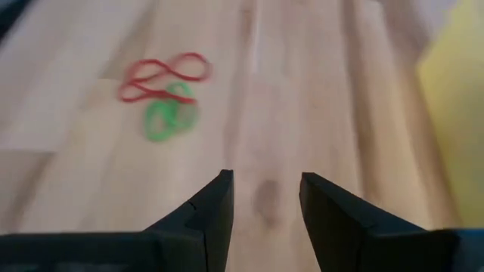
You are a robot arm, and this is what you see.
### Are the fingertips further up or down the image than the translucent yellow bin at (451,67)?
down

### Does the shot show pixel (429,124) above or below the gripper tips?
above

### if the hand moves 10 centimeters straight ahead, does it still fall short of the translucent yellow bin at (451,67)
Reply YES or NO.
NO

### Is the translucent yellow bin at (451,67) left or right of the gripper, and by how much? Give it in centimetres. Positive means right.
+13.6

